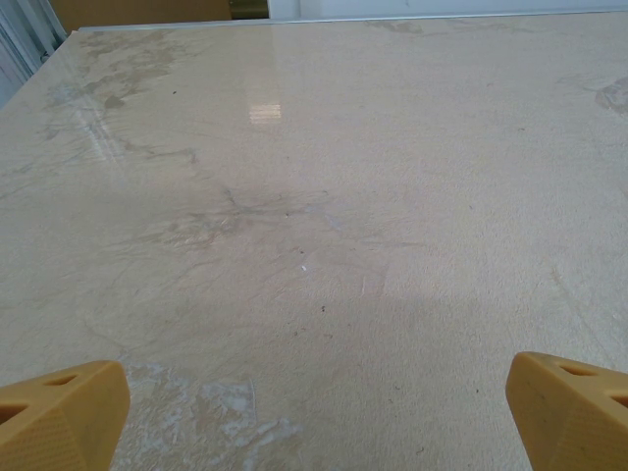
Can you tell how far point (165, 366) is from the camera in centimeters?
16.3 cm
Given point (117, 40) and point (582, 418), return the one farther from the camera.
Point (117, 40)
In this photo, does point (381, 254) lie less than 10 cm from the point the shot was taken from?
No
